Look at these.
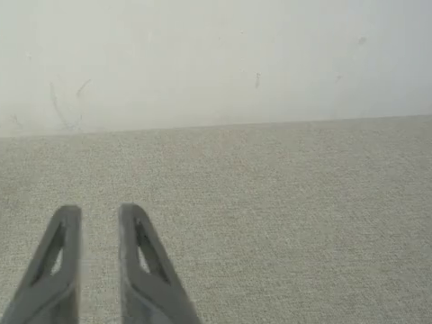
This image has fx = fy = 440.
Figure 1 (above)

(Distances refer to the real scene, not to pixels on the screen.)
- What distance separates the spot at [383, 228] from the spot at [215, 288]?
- About 136 mm.
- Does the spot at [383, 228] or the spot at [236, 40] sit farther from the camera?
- It would be the spot at [236, 40].
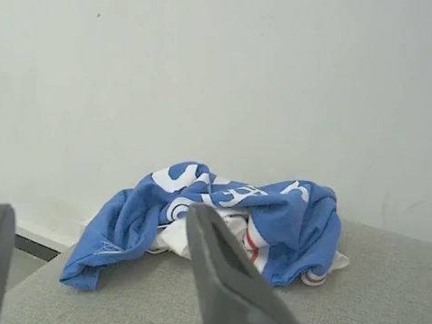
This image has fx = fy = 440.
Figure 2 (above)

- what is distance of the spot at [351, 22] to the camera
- Depth: 669 mm.
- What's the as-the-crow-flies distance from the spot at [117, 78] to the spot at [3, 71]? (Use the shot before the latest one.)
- 148 mm
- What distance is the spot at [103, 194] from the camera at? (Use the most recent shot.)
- 935 mm from the camera.
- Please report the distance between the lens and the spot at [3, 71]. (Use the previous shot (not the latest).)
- Roughly 528 mm.
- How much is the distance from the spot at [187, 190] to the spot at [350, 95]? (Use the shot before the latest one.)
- 385 mm or so.
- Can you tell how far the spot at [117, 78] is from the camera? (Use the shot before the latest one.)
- Its depth is about 571 mm.
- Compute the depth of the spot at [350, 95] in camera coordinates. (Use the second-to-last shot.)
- Close to 668 mm.
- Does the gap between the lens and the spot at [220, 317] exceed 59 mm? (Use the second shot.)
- Yes
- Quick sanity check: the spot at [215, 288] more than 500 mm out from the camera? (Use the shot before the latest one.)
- No
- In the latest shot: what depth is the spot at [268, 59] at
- 724 mm.
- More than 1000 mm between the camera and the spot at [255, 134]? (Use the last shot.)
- No
